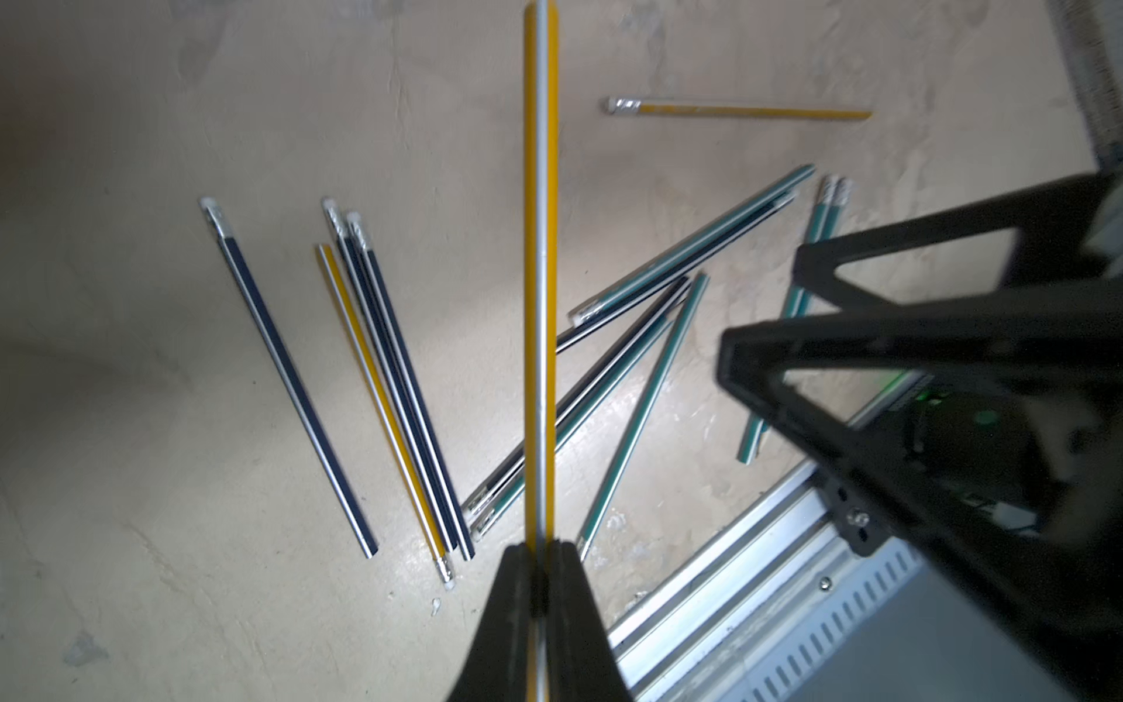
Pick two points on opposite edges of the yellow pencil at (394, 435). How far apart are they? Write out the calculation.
Real size: about 18.4 cm
Edges: (321, 244), (452, 586)
Size in pixels = sqrt((452 - 321)^2 + (586 - 244)^2) = 366 px
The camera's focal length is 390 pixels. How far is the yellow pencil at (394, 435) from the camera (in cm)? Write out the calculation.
Depth = focal length * real size / size in pixels = 390 * 18.4 / 366 = 19.6 cm
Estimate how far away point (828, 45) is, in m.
0.253
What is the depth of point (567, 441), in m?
0.232
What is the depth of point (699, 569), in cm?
25.9
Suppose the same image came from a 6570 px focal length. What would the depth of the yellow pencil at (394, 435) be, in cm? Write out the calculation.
Depth = focal length * real size / size in pixels = 6570 * 18.4 / 366 = 330.3 cm
